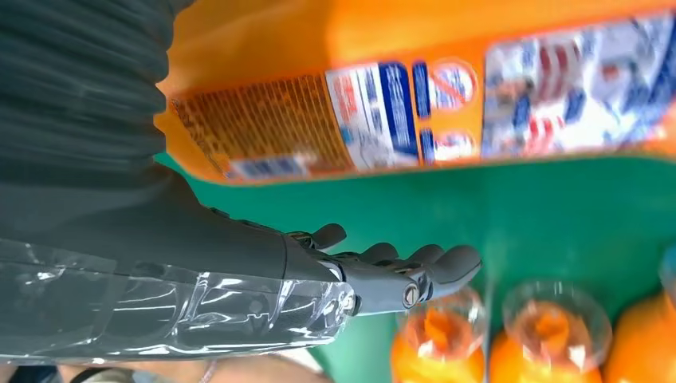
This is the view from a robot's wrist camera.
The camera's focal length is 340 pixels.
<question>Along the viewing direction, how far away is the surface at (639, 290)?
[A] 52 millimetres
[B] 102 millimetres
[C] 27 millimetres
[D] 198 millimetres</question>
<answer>[D]</answer>
